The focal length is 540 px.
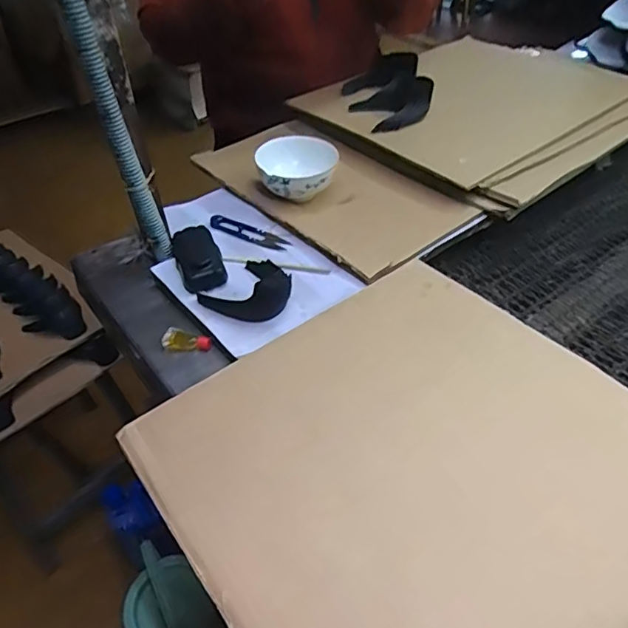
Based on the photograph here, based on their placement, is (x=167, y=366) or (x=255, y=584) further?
(x=167, y=366)

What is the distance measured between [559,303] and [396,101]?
408 millimetres

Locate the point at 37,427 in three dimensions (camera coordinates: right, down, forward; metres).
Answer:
(-0.658, 0.270, 1.291)

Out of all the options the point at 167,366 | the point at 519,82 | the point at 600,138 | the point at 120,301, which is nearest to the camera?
the point at 167,366

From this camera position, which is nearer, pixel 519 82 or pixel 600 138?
pixel 600 138

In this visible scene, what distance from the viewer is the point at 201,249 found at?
66.3cm

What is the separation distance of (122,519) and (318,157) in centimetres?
76.9

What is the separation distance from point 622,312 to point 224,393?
20.28 inches

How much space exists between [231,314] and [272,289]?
5.4 cm

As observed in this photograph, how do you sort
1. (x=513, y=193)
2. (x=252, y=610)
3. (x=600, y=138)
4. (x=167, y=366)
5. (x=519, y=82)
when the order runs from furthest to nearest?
(x=519, y=82)
(x=600, y=138)
(x=513, y=193)
(x=167, y=366)
(x=252, y=610)

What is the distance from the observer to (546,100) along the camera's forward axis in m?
0.92

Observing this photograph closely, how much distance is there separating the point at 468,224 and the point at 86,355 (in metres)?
0.65

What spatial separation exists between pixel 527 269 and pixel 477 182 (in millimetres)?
138

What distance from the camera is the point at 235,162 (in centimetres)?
90.5

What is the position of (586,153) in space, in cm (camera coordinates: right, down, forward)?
(41.5, -24.5, 82.7)

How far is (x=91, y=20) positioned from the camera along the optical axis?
1.675 feet

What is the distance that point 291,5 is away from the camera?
82.3 centimetres

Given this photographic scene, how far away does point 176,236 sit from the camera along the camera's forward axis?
68.7cm

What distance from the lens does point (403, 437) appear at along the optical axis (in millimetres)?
457

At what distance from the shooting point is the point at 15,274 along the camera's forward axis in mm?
984

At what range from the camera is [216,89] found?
101.2 cm

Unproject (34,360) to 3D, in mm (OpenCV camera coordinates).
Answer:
(-455, 75, 884)

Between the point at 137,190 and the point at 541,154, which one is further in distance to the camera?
the point at 541,154
